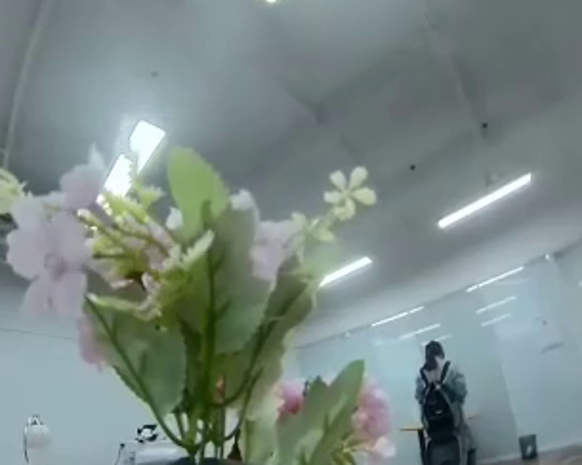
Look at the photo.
**Can you tell how far the spot at x=382, y=315 is from the camera? A rough figure will do.**
~15 ft.

**From the camera, how far is the spot at x=331, y=361? A rough figure will do.**
~16 ft.

**Can you tell how much farther the camera is from the spot at x=315, y=353 than from the spot at x=189, y=65? A rough figure will do.**
~9 ft.

